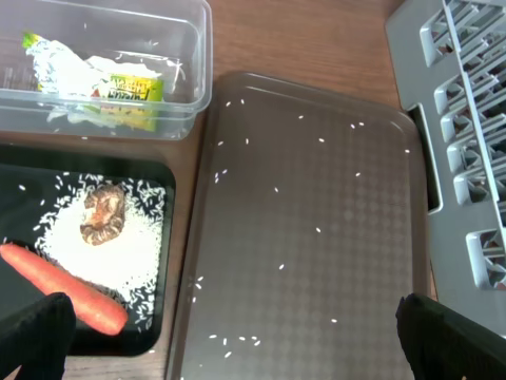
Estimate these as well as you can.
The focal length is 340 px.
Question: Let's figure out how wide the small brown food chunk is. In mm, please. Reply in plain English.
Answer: About 36 millimetres.

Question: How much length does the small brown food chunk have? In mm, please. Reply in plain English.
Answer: Maybe 58 millimetres.

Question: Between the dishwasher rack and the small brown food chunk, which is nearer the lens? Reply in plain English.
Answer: That would be the small brown food chunk.

